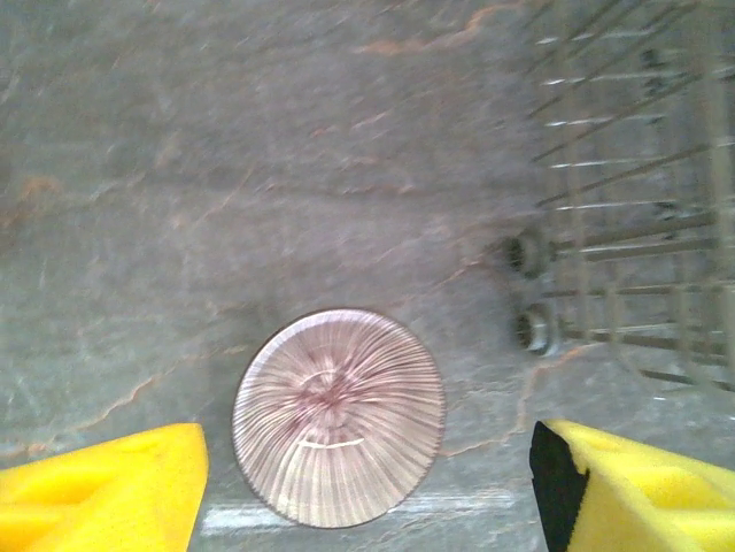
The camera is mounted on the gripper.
The remaining forward travel before the fingers are even with the brown patterned bowl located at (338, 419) is 143 mm.
Lining my fingers up with the brown patterned bowl takes a sideways move of 18 mm to the left.
